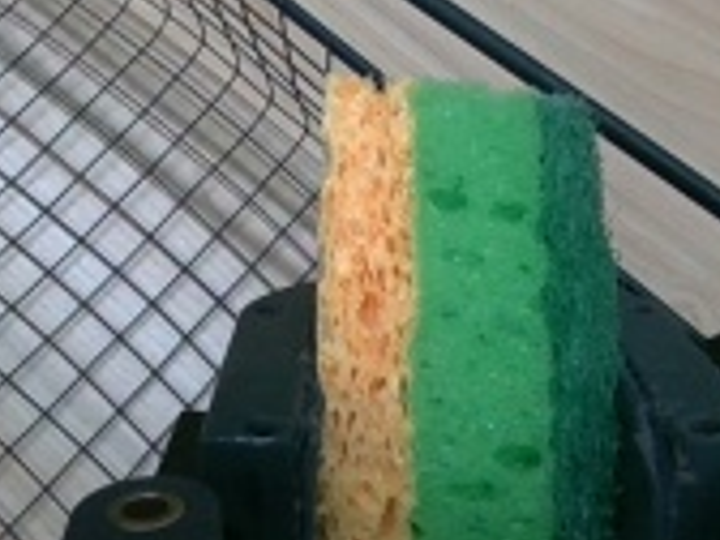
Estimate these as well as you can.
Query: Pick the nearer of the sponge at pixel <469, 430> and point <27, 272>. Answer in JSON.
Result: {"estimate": "sponge at pixel <469, 430>"}
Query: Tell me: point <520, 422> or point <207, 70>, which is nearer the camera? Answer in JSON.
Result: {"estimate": "point <520, 422>"}
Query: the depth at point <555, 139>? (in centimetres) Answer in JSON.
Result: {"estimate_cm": 8.8}
